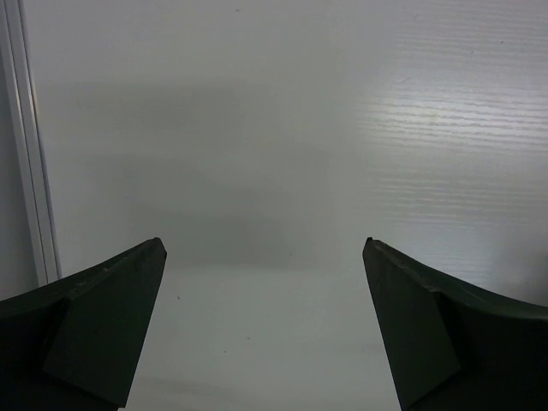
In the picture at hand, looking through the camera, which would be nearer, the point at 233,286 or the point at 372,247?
the point at 372,247

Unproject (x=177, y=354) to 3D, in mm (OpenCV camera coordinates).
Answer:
(-90, 134, 300)

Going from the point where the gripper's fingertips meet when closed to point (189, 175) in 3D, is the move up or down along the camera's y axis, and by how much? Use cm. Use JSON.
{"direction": "up", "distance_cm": 4.2}

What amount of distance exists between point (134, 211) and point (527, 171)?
293 millimetres

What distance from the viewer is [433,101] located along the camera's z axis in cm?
22.6

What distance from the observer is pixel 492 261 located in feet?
0.816

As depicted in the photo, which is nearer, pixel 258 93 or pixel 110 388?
pixel 110 388

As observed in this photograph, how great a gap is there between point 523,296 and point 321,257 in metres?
0.156

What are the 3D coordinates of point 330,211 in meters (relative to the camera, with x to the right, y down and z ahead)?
(0.040, 0.004, 0.253)

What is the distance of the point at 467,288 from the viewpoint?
88 millimetres

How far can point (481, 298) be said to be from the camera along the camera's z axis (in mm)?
80

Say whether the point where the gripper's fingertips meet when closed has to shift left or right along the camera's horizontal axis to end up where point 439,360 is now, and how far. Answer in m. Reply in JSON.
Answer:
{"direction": "right", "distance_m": 0.047}

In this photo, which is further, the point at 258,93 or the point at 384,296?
the point at 258,93

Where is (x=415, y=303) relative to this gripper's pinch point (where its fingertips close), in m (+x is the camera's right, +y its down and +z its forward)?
(0.047, 0.010, -0.053)

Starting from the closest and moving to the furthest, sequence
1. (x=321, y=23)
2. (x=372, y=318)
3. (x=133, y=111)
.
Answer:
(x=321, y=23), (x=133, y=111), (x=372, y=318)

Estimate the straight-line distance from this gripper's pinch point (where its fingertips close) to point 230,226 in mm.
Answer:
119

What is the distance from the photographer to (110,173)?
0.867 feet

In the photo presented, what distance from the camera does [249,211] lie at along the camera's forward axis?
0.260 metres

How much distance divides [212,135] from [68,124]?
11.5 centimetres

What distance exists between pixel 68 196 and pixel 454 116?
30.0 centimetres

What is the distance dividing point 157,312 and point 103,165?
0.431 feet

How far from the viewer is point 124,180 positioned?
26.5 cm

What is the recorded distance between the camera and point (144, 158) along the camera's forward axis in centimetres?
25.8

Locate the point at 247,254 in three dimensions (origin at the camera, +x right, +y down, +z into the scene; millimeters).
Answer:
(-23, 39, 268)

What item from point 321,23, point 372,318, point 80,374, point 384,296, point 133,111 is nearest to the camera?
point 80,374

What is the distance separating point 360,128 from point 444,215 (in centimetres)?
9.0

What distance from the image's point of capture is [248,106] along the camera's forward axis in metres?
0.240
